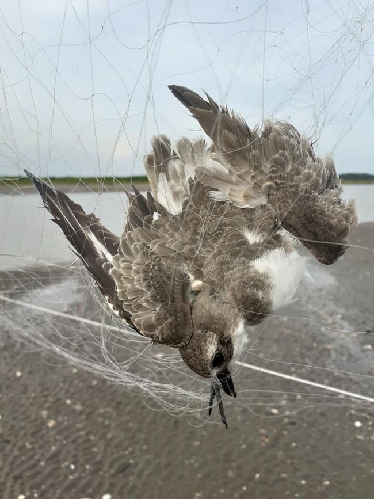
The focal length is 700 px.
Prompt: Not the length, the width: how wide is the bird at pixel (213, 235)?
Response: approximately 14.5 cm

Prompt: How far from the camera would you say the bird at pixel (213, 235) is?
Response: approximately 39.0 cm

